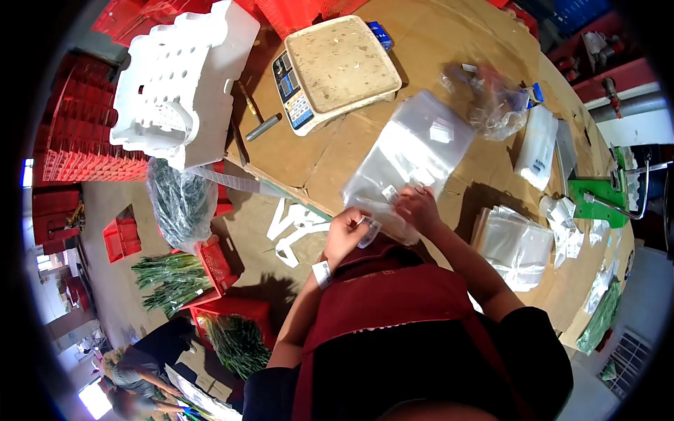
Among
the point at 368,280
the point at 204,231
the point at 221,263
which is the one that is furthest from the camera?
the point at 221,263

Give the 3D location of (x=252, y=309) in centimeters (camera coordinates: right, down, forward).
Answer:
(-67.9, 65.9, 122.4)

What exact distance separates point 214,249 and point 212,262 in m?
0.11

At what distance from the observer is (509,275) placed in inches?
19.23

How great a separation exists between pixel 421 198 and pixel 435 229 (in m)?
0.07

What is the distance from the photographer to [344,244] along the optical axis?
0.40 meters

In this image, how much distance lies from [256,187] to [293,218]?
57.4 centimetres

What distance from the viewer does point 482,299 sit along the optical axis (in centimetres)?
34.6

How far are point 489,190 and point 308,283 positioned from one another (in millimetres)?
535

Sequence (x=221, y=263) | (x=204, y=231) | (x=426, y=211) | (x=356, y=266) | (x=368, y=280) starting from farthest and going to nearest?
(x=221, y=263), (x=204, y=231), (x=356, y=266), (x=426, y=211), (x=368, y=280)

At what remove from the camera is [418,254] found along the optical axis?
1.566 feet

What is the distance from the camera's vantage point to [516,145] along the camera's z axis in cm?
52.0

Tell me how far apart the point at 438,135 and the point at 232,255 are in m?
1.59

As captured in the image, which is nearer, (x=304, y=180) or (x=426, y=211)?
(x=426, y=211)

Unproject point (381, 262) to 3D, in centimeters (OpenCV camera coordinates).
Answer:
(6.3, 11.9, 48.3)

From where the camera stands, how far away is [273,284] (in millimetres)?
1488

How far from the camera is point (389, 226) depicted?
0.52m

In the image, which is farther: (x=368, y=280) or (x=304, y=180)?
(x=304, y=180)

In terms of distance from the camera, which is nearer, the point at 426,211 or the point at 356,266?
the point at 426,211

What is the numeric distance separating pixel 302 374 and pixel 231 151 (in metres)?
0.56

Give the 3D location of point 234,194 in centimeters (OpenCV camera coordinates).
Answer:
(-87.6, -12.2, 140.4)

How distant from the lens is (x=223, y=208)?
1292 millimetres

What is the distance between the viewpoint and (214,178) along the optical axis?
0.60m
